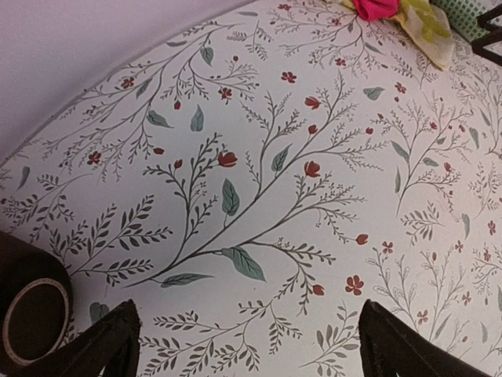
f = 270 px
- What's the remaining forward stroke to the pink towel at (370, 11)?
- 32.2 centimetres.
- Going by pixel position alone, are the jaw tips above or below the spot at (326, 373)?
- Above.
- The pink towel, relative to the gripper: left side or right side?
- Right.
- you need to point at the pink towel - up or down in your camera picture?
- Up.
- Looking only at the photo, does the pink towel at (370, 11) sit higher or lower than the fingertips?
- Higher.
